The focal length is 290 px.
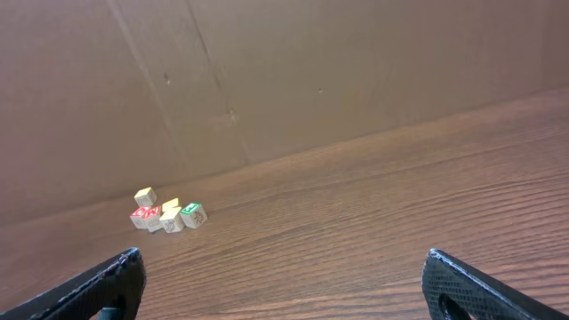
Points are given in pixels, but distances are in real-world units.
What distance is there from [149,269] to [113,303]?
39.3cm

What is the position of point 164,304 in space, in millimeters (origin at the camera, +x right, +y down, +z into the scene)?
(-144, 179, 353)

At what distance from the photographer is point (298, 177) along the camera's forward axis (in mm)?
547

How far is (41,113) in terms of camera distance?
25.24 inches

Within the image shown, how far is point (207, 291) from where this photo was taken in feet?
1.159

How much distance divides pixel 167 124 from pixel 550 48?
77.0cm

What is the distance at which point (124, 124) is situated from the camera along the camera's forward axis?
2.101 ft

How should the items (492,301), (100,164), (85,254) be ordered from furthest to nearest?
(100,164), (85,254), (492,301)

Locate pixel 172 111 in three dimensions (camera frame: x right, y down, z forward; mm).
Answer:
(-238, -102, 623)

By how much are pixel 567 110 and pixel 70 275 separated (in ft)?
2.859

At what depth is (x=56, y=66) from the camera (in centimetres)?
59.3

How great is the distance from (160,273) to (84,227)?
0.340 meters

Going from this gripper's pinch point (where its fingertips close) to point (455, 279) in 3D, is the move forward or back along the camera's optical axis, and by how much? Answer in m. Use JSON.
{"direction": "back", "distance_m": 0.017}

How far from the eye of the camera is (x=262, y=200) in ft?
1.662

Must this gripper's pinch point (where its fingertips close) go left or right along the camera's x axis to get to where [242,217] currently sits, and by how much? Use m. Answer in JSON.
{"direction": "left", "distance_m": 0.066}

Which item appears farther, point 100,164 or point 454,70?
point 100,164

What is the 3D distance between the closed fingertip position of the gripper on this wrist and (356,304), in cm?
22.5

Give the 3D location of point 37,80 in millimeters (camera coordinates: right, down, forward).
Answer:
(-520, -167, 608)

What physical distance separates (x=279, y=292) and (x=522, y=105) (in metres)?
0.565

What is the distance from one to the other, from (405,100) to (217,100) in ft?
1.278

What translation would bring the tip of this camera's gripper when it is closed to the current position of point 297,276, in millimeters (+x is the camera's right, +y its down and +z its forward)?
(18, 101, 238)

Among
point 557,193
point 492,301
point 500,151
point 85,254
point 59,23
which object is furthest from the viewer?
point 59,23

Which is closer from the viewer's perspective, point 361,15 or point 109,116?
point 361,15

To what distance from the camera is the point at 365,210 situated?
0.402 m

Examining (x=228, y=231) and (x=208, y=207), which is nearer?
(x=228, y=231)

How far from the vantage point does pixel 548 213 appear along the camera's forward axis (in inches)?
12.07

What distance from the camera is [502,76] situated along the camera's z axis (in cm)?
55.6
